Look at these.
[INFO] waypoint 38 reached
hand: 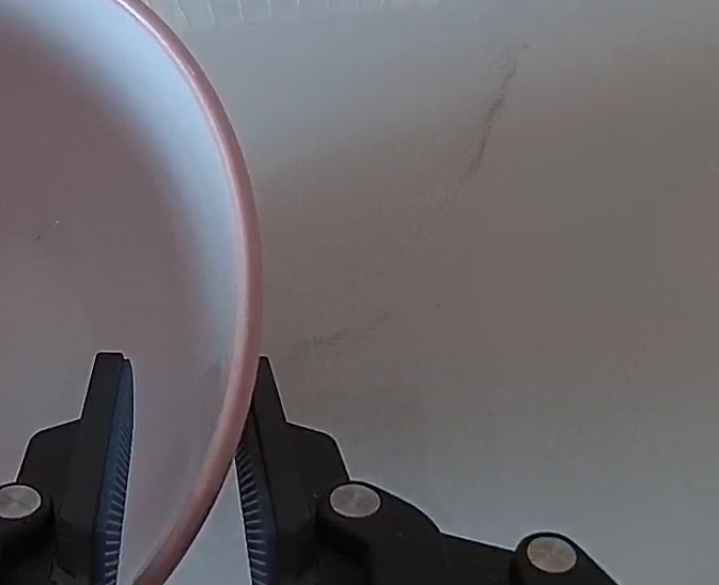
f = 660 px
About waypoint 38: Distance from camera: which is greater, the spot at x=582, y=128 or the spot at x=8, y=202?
the spot at x=582, y=128

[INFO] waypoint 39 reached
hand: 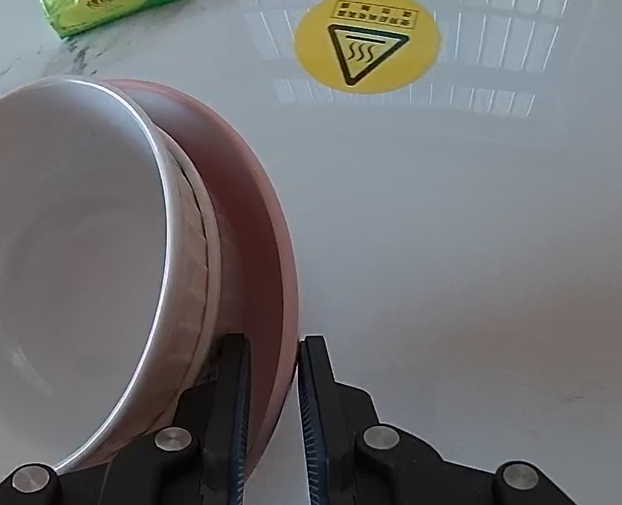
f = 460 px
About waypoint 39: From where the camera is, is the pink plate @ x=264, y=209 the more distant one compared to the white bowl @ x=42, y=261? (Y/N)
N

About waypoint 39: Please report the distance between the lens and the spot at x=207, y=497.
6.9 cm

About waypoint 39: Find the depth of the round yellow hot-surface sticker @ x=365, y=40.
28.4 cm

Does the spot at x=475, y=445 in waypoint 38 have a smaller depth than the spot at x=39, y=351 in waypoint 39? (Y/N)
N

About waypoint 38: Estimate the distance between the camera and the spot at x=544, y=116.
19.3 cm

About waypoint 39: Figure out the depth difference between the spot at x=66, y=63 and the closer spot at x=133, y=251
19.5 cm

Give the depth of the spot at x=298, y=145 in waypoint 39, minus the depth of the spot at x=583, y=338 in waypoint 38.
8.9 cm

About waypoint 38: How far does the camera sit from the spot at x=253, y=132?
19.1 cm

